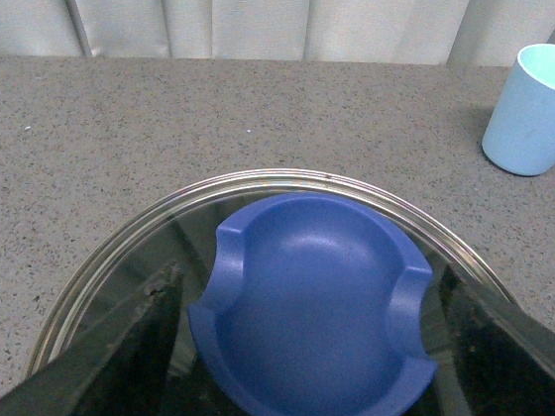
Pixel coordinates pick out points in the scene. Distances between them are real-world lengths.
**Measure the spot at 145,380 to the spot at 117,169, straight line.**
Approx. 24.1 centimetres.

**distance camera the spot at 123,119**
Approx. 33.4 centimetres.

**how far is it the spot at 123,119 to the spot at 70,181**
Approx. 8.0 centimetres.

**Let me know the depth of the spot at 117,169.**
Approx. 29.3 centimetres.

